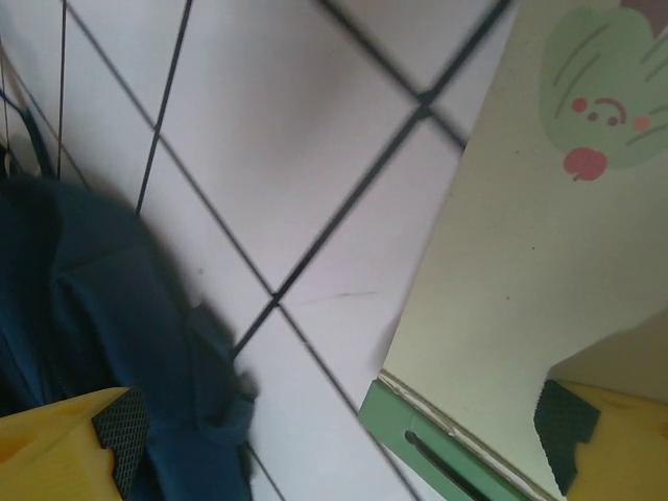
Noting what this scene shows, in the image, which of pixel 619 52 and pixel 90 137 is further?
pixel 90 137

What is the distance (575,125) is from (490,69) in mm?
22

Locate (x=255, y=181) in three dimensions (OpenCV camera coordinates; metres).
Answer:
(-0.030, -0.028, 0.157)

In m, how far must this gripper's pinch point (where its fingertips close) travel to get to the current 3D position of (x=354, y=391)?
0.07

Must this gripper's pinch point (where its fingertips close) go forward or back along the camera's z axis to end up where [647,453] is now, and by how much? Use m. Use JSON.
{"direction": "back", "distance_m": 0.031}

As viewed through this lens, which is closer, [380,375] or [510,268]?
[510,268]

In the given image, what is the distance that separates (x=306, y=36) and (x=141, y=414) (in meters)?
0.11

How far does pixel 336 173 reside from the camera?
0.13 m

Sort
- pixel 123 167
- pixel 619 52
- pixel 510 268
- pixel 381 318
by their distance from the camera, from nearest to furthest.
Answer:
pixel 619 52, pixel 510 268, pixel 381 318, pixel 123 167

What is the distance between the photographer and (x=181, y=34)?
16.0cm

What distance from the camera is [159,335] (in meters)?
0.19

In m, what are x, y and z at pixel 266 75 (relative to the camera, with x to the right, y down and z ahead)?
(-0.022, -0.060, 0.137)

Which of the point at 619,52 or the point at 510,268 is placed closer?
the point at 619,52

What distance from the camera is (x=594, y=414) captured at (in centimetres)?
7.4

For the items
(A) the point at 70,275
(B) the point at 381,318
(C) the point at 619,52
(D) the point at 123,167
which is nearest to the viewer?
(C) the point at 619,52

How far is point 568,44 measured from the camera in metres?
0.08

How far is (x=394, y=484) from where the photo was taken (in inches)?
6.14

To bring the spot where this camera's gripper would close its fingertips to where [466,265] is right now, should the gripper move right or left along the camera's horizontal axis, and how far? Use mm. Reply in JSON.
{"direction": "right", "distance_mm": 33}

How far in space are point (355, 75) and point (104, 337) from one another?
155 mm

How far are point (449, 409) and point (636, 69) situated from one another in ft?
0.32

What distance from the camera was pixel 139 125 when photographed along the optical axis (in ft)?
0.67

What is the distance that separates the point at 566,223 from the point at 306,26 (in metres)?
0.09

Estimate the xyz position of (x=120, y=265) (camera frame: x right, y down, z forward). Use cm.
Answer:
(-10.5, 0.5, 20.2)

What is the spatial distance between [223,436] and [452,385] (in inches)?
4.87

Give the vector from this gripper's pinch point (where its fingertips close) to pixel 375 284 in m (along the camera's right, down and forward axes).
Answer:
(0.011, -0.025, 0.040)

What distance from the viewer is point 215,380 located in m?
0.20

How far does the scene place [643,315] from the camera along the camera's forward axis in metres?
0.09
